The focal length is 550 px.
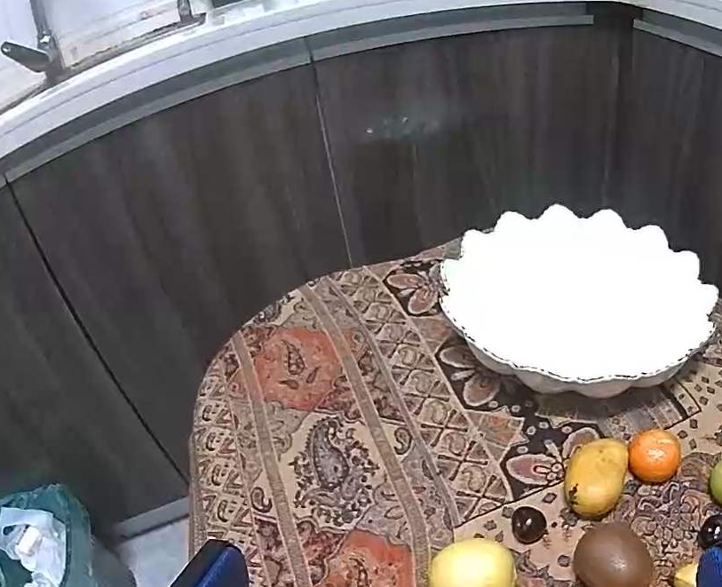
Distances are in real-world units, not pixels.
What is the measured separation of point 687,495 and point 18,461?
959mm

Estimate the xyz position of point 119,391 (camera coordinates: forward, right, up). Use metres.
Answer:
(0.778, -0.377, -0.133)

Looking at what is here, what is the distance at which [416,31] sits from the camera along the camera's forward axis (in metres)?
0.625

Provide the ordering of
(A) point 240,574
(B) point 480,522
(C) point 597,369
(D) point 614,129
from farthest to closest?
(D) point 614,129 > (C) point 597,369 > (B) point 480,522 > (A) point 240,574

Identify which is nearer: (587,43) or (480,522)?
(480,522)

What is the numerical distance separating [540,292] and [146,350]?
54.6cm

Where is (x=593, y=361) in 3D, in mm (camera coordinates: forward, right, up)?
(499, 227, -64)

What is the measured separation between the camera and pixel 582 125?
761 mm

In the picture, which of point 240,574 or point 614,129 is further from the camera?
point 614,129

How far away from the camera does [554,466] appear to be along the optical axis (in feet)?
1.392

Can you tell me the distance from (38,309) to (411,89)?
0.569 meters

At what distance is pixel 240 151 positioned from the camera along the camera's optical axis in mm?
653

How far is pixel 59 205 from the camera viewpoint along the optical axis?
23.91 inches

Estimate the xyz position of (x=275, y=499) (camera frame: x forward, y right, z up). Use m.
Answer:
(0.451, -0.079, -0.175)

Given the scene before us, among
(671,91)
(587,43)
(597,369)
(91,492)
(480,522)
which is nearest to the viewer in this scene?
(480,522)

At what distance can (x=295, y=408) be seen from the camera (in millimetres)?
532

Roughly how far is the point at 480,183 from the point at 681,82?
0.320 metres

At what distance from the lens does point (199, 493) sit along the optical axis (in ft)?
1.582

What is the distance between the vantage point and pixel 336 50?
61.4 cm

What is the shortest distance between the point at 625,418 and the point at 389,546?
24.3cm

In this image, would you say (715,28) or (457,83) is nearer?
(715,28)

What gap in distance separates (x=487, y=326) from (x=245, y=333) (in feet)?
0.930

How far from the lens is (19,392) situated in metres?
0.715
